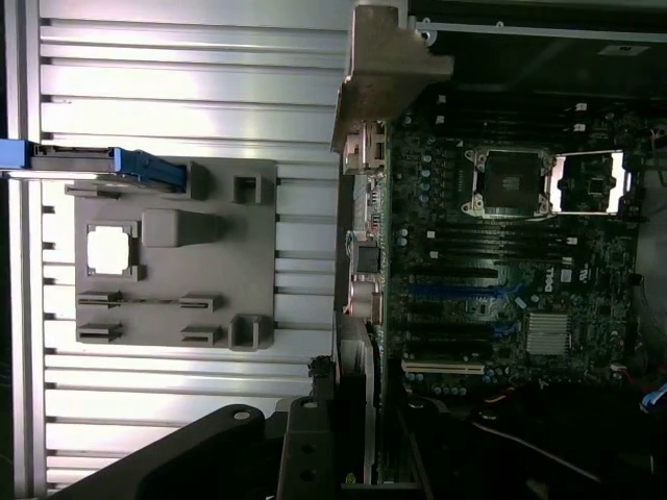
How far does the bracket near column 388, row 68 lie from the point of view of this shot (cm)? Maybe 10.2 cm.
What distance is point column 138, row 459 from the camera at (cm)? Close to 8.1 cm.
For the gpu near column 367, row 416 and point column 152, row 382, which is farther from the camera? Point column 152, row 382 is farther.
